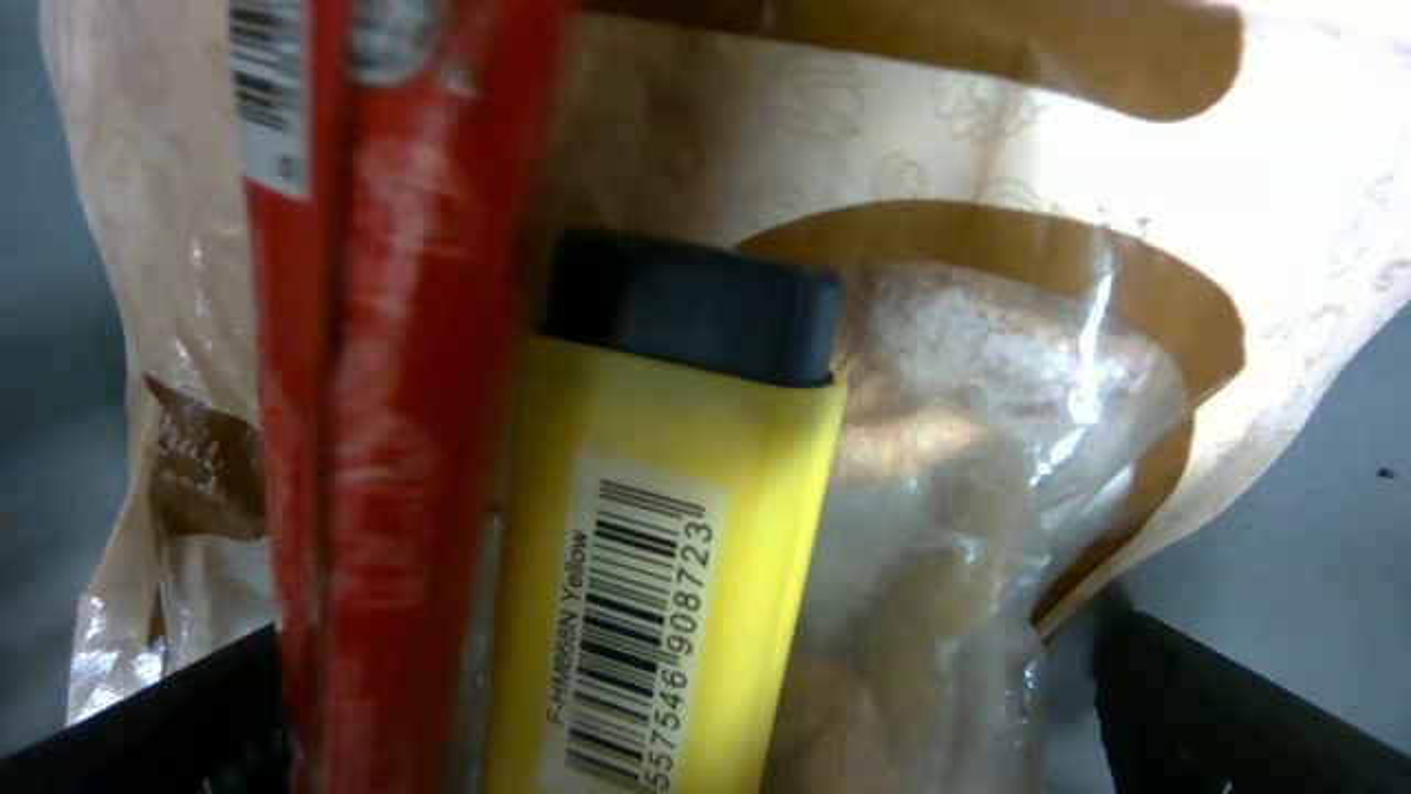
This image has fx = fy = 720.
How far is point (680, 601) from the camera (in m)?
0.061
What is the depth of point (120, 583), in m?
0.093
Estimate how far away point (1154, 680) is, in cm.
7.7
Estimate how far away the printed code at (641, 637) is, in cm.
6.1
